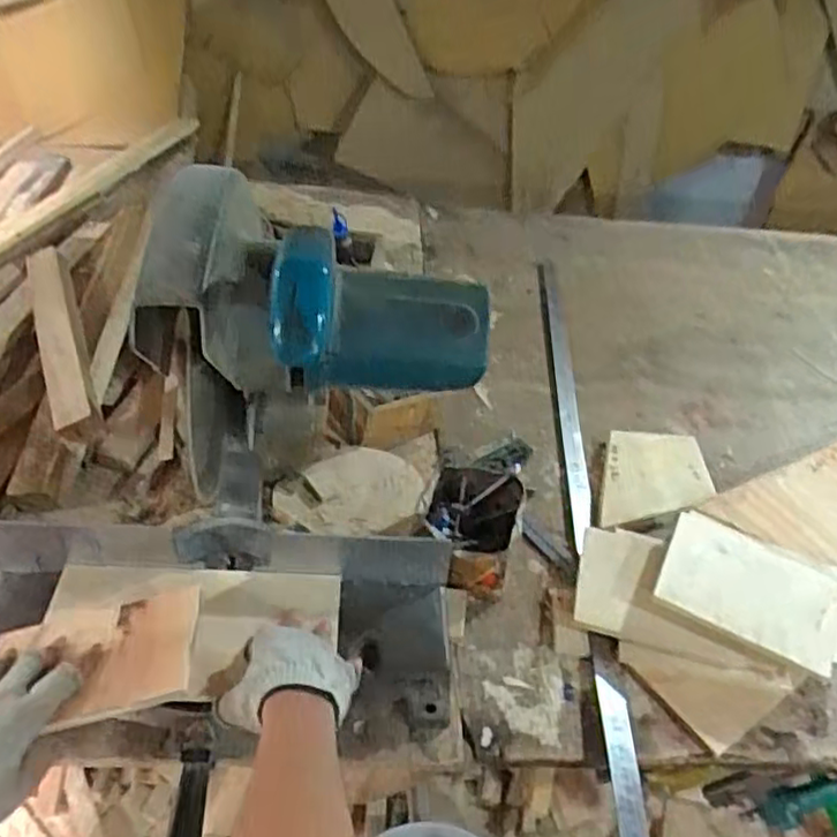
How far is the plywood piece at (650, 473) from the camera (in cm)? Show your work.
Edge pixels: (600, 491), (716, 491)
Real span ≈ 15.2 cm
Apparent span = 716 - 600 = 116 px
Focal length ≈ 770 px
Distance from the camera = focal length × real span / apparent span = 770 × 15.2 / 116 = 100.9 cm
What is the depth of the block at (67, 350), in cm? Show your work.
Edge pixels: (42, 248), (78, 425)
Real span ≈ 23.9 cm
Apparent span = √((78 - 42)² + (425 - 248)²) = 181 px
Distance from the camera = focal length × real span / apparent span = 770 × 23.9 / 181 = 101.7 cm
